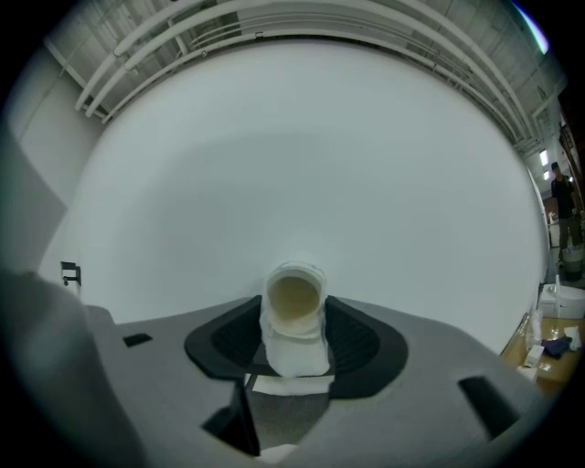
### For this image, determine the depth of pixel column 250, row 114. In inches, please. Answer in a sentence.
Measured from the camera, pixel column 250, row 114 is 9.5 inches away.

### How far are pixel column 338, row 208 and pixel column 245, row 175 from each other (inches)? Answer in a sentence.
Measured in 3D, the distance from pixel column 338, row 208 to pixel column 245, row 175 is 6.3 inches.

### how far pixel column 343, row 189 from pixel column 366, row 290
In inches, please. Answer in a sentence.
Measured point to point, pixel column 343, row 189 and pixel column 366, row 290 are 6.2 inches apart.

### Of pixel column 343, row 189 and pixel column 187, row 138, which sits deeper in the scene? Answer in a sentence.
Between pixel column 187, row 138 and pixel column 343, row 189, the one that lies farther from the camera is pixel column 187, row 138.

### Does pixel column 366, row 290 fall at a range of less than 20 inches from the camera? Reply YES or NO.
YES.

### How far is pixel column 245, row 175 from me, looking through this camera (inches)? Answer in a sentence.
The camera depth at pixel column 245, row 175 is 8.5 inches.

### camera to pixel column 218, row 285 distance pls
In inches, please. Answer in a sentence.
Relative to the camera, pixel column 218, row 285 sits at a depth of 7.4 inches.

